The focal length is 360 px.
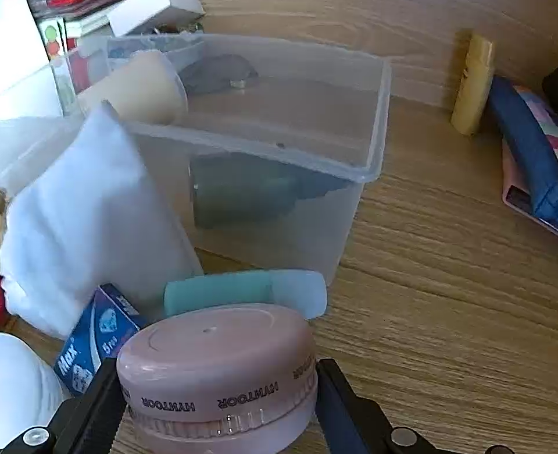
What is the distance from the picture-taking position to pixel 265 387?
0.264ft

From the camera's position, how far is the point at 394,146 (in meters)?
0.285

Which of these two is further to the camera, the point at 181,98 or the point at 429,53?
the point at 429,53

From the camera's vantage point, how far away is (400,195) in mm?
238

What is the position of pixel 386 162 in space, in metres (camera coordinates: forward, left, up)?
(0.267, -0.084, 0.051)

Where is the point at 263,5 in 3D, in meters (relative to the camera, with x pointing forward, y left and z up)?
(0.329, 0.007, 0.236)

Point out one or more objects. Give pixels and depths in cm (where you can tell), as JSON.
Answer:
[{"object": "clear bin", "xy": [345, 215]}, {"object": "pink round case", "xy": [216, 385], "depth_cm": 7.7}]

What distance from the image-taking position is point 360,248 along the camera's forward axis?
0.657ft

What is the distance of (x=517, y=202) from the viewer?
23.8 cm

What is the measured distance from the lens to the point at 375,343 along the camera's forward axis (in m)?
0.158

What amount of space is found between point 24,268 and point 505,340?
0.242m

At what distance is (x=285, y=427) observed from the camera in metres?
0.084

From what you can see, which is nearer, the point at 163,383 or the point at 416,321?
the point at 163,383

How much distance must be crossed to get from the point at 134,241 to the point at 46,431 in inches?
3.36

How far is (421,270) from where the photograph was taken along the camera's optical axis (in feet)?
0.629

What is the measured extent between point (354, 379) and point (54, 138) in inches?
7.52

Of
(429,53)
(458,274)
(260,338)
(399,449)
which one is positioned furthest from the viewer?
(429,53)

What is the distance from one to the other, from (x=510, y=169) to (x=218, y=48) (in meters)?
0.253
